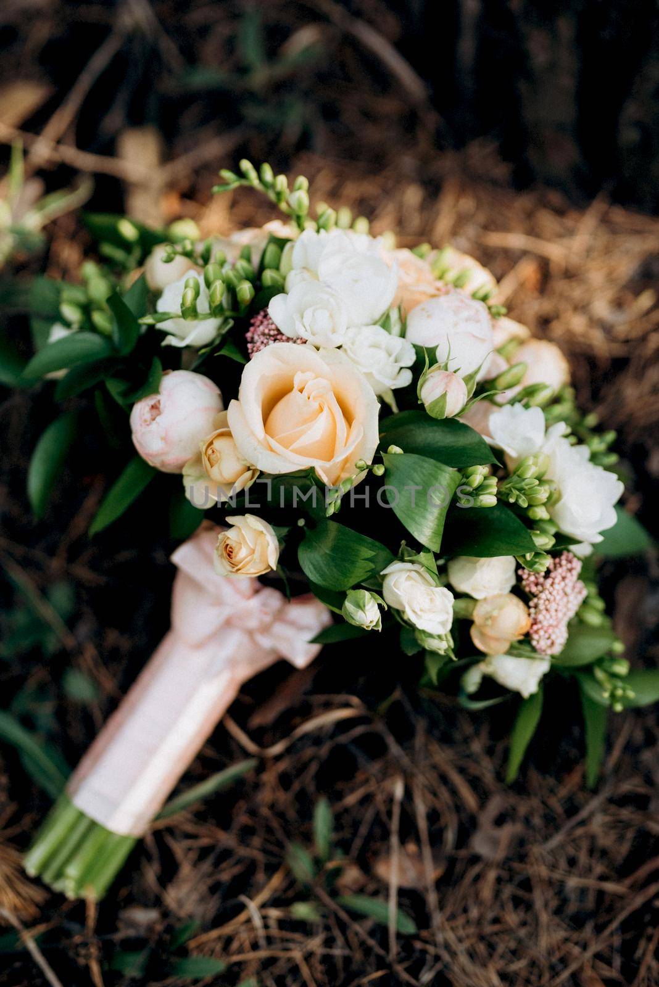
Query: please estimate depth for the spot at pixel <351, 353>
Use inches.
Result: 14.6 inches
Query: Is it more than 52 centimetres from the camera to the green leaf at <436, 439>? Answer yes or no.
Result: no
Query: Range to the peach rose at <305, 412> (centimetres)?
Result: 35.1 centimetres
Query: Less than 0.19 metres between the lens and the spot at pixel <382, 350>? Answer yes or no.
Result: no
